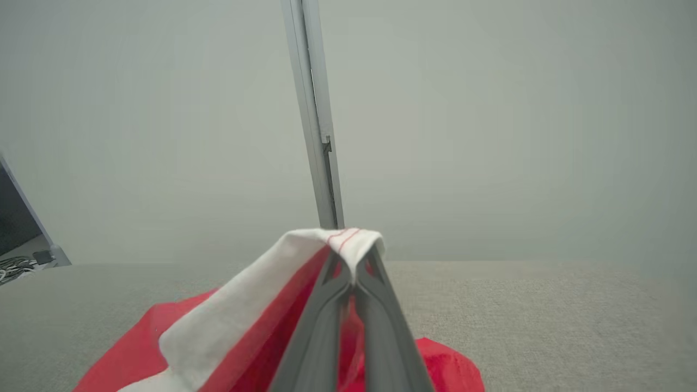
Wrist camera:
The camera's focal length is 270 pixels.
What's the 3D distance the surface at 281,160 to the surface at 259,30?
27.4 cm
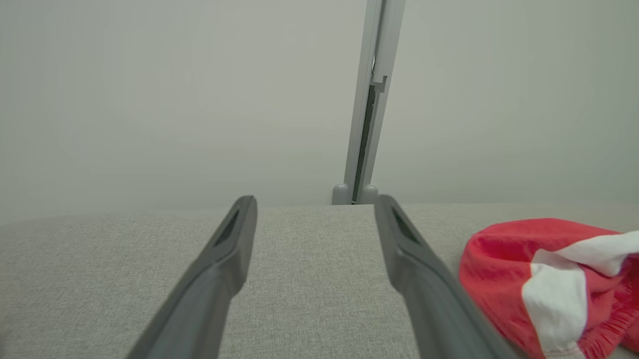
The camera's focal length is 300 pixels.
What's the 3D distance the surface at 578,54 to the surface at 304,296?
84.9 cm
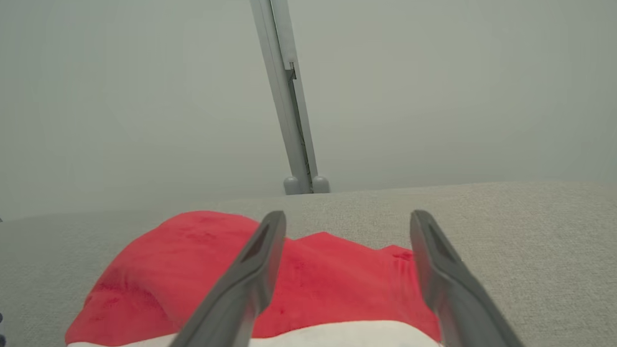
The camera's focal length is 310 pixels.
What's the 3D distance the surface at 344,174 to the surface at 214,154?
32.4 cm
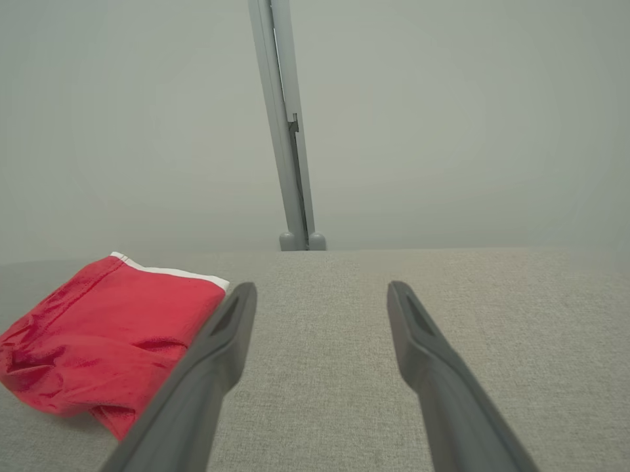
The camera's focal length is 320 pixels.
What's the 3D distance the surface at 143,219 to the surface at 46,246?
35.2 cm
